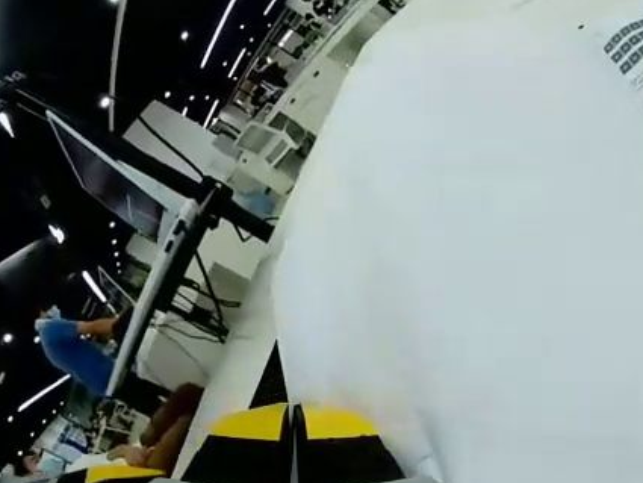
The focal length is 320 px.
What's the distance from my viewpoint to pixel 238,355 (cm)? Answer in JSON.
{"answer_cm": 34.3}
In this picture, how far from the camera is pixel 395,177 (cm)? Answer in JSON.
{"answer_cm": 25.2}
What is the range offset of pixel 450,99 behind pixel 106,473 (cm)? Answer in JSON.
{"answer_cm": 13.8}
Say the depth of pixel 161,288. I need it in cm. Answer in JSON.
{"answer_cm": 35.0}
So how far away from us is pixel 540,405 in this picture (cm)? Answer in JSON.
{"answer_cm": 7.4}
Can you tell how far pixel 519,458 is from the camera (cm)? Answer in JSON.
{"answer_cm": 6.8}
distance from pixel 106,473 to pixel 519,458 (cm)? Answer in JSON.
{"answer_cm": 18.7}
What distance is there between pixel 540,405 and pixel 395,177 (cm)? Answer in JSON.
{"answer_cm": 20.5}
